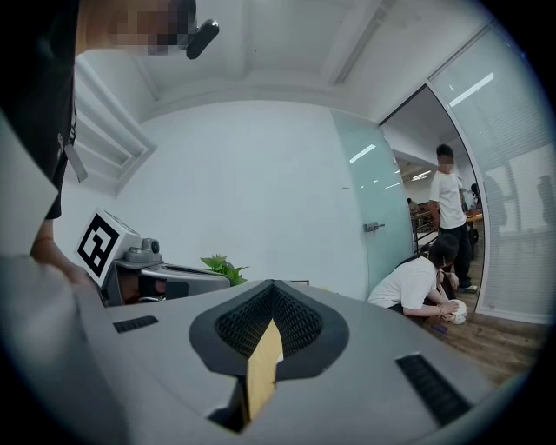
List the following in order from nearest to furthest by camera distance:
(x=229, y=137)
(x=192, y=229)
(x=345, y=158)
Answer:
(x=192, y=229) → (x=229, y=137) → (x=345, y=158)

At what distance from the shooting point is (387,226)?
1083mm

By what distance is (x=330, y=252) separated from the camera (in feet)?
3.48

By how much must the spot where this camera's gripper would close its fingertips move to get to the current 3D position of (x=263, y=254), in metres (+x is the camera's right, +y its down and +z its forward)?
(-0.090, 0.218, 0.878)

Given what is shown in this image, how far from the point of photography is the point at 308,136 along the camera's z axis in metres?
1.16

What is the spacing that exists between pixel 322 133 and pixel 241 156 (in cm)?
87.4

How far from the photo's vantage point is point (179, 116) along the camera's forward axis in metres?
0.99

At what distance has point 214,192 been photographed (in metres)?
0.98

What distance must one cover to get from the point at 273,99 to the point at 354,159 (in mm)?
1099

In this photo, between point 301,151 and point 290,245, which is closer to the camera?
point 290,245

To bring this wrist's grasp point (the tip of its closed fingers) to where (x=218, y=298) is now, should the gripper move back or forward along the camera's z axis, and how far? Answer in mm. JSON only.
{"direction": "back", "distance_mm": 38}

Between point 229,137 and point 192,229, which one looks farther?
point 229,137

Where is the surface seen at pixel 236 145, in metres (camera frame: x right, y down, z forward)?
(-0.348, -0.646, 1.045)

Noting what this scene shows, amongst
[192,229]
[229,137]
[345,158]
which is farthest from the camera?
[345,158]

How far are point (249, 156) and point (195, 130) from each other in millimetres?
635

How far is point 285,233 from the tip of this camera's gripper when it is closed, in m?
0.92

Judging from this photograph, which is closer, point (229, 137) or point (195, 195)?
point (195, 195)

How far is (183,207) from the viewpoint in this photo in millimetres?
928

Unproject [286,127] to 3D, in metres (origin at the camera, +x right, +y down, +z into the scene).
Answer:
(0.097, -0.901, 1.138)

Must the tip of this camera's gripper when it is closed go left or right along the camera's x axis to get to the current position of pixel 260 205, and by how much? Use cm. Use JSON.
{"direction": "left", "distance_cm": 12.0}

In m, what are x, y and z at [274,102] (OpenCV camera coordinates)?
(-0.015, -1.270, 1.164)

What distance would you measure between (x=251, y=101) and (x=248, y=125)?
0.39 meters

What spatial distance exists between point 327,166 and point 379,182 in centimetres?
60.4

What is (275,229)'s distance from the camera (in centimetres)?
101.8

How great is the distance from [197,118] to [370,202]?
75.08 inches

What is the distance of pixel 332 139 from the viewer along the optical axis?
47.35 inches

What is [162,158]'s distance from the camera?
934mm
